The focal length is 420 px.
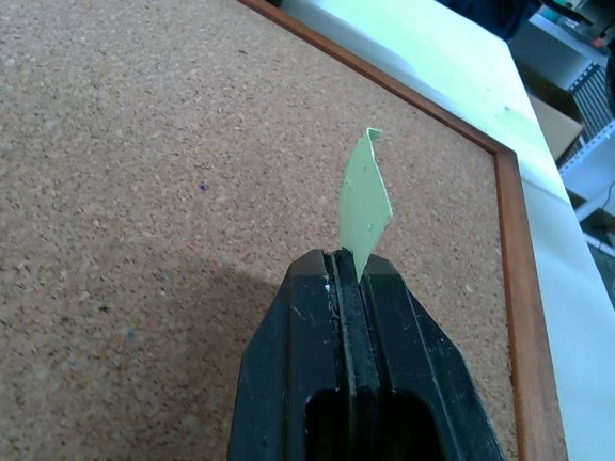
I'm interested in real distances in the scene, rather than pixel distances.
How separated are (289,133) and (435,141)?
10.8 cm

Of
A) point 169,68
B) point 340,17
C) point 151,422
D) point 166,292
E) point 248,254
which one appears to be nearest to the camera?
point 151,422

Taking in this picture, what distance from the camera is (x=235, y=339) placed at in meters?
0.116

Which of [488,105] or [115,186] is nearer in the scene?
[115,186]

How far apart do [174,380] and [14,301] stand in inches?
1.68

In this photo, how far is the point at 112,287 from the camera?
4.34 inches

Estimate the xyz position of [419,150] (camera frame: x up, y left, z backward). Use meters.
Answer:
(0.045, -0.063, -0.241)

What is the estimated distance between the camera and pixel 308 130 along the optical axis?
0.663 ft

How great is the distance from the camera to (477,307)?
6.72 inches

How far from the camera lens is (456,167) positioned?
0.248 m

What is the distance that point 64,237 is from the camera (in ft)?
0.371

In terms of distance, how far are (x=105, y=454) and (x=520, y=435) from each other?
125 mm

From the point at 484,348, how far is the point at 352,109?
0.144m

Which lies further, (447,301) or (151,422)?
(447,301)

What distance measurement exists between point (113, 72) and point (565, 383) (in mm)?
226

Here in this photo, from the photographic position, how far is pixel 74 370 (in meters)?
0.094

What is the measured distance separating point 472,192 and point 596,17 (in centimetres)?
14.9

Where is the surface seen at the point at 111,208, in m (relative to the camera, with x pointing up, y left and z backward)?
(0.007, 0.060, -0.126)

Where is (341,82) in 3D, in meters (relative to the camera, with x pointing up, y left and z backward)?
(0.090, -0.020, -0.255)

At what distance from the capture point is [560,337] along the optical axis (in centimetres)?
19.6

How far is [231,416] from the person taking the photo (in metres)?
0.102

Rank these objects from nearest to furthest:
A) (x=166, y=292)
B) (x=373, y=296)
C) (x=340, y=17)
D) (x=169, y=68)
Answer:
(x=373, y=296) → (x=166, y=292) → (x=169, y=68) → (x=340, y=17)

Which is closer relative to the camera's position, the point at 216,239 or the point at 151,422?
the point at 151,422
